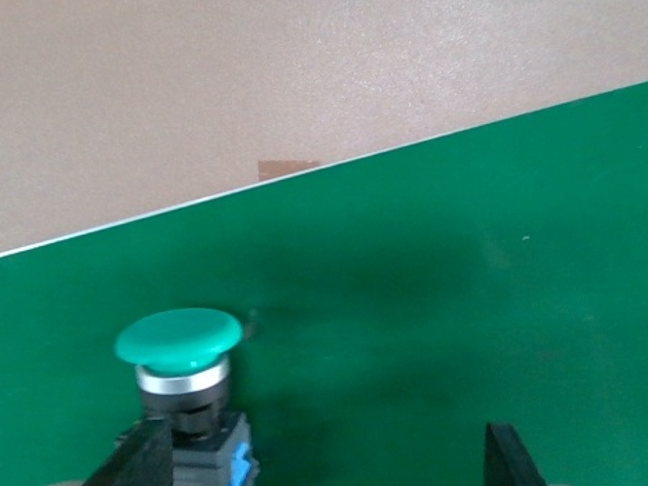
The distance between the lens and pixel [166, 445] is 5.9 inches.
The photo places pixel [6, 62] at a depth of 10.5 inches.
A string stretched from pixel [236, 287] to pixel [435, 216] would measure 2.9 inches.
